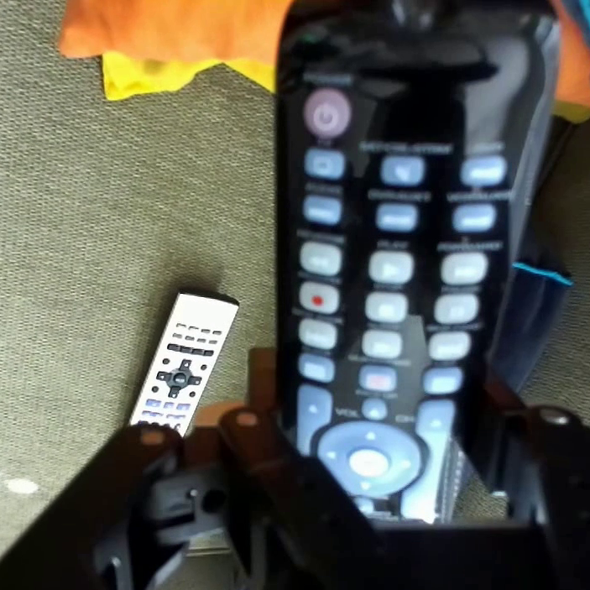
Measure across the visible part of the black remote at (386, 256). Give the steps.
Actual span ≈ 4.7 cm
Edge pixels: (277, 252), (510, 261)
Span in pixels = √((510 - 277)² + (261 - 252)²) = 233 px
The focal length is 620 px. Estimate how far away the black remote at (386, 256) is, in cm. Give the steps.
Depth = focal length × actual span / span in pixels = 620 × 4.7 / 233 = 12.5 cm
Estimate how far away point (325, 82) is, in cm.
11.1
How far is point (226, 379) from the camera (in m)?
0.546
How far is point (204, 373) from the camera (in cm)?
51.0
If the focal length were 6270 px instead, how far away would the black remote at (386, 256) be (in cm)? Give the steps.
Depth = focal length × actual span / span in pixels = 6270 × 4.7 / 233 = 126.5 cm
